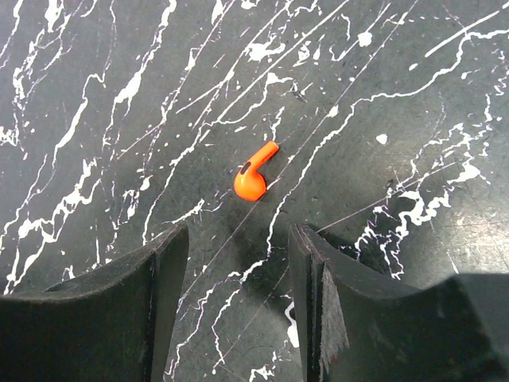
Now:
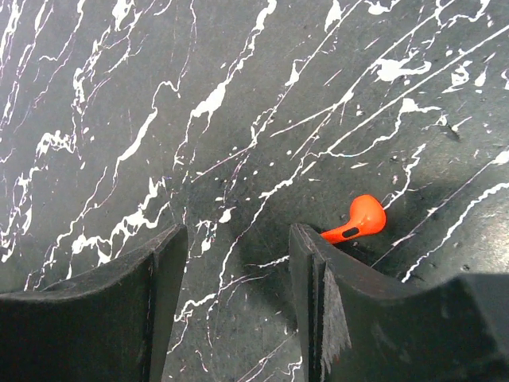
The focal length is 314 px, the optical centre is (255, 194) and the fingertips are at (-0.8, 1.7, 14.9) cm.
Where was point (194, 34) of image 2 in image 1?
[114, 32]
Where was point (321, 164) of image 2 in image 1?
[214, 131]
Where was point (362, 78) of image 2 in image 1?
[239, 59]
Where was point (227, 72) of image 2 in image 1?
[141, 62]
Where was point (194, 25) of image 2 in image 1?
[114, 24]
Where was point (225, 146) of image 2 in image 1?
[142, 125]
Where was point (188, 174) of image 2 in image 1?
[115, 152]
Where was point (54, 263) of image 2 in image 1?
[2, 250]
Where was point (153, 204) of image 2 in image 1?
[87, 183]
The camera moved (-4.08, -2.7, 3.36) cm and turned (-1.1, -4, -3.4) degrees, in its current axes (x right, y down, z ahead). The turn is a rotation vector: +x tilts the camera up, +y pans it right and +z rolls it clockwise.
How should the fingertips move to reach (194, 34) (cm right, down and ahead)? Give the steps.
In image 1: (114, 32)
Lens distortion: small
With the camera's turn undone = (114, 32) rotated by (1.1, 4, 3.4) degrees = (148, 22)
Shift in x = 148 - 194 = -46 px
Pixels from centre = 148 - 255 = -107 px
Depth = (focal length · move right - pixels from centre · move ahead) / shift = (314 · (-4.08) - (-107) · 3.36) / (-46) = (-1281.12 - (-359.52)) / (-46) = -921.6 / (-46) = 20.0 cm
Right of the camera = (x - centre x) · depth / focal length = (194 - 255) · 20.0 / 314 = -3.9 cm
Down from the camera = (y - centre y) · depth / focal length = (34 - 194) · 20.0 / 314 = -10.2 cm
Offset = (right, down, depth) - fingertips = (-3.9, -10.2, 20.0) - (-0.8, 1.7, 14.9) = (-3.1, -11.9, 5.1) cm
Between the fingers? no
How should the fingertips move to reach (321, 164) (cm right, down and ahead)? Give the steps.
In image 1: (214, 131)
Lens distortion: small
With the camera's turn undone = (214, 131) rotated by (1.1, 4, 3.4) degrees = (240, 123)
Shift in x = 240 - 321 = -81 px
Pixels from centre = 240 - 255 = -15 px
Depth = (focal length · move right - pixels from centre · move ahead) / shift = (314 · (-4.08) - (-15) · 3.36) / (-81) = (-1281.12 - (-50.4)) / (-81) = -1230.72 / (-81) = 15.2 cm
Right of the camera = (x - centre x) · depth / focal length = (321 - 255) · 15.2 / 314 = 3.2 cm
Down from the camera = (y - centre y) · depth / focal length = (164 - 194) · 15.2 / 314 = -1.5 cm
Offset = (right, down, depth) - fingertips = (3.2, -1.5, 15.2) - (-0.8, 1.7, 14.9) = (4.0, -3.2, 0.3) cm
Between the fingers? no
